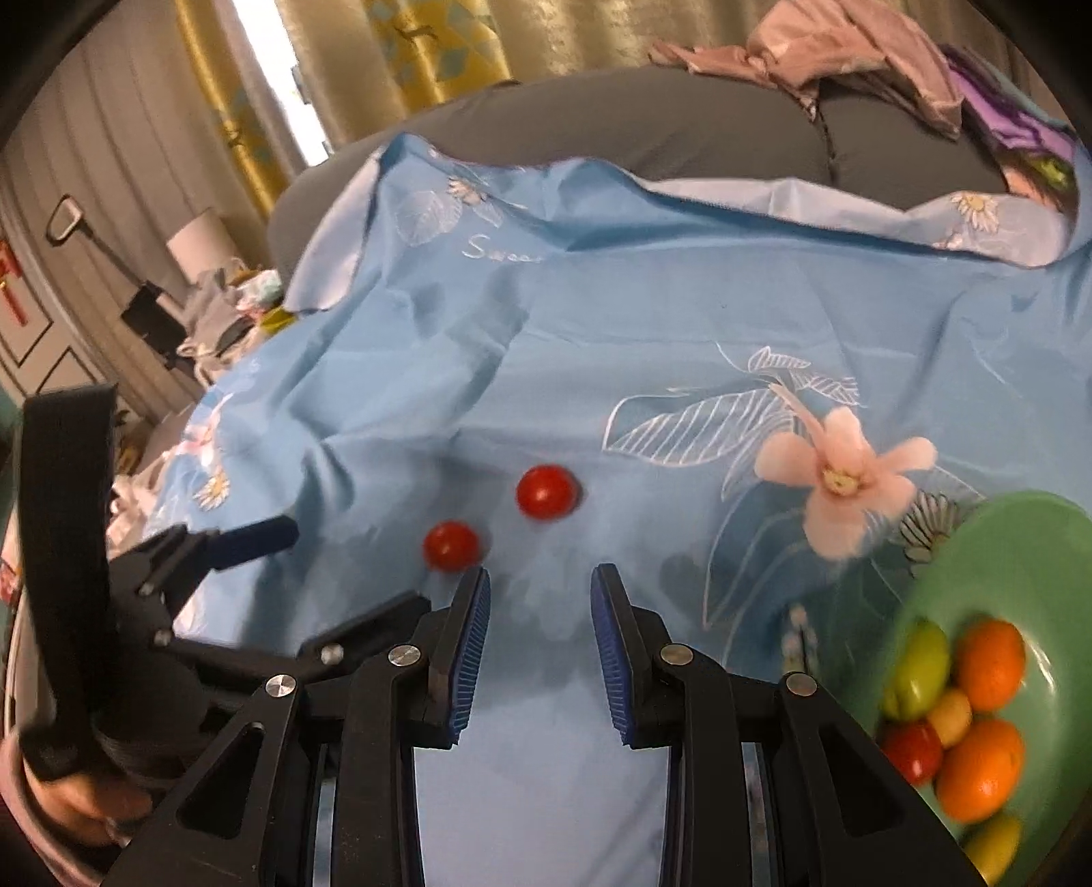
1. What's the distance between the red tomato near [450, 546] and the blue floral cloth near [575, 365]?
142 millimetres
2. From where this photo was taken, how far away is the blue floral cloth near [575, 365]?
268 millimetres
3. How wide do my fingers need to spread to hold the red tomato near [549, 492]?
31 millimetres
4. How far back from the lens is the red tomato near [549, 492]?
204 millimetres
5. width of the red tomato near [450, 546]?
30 millimetres
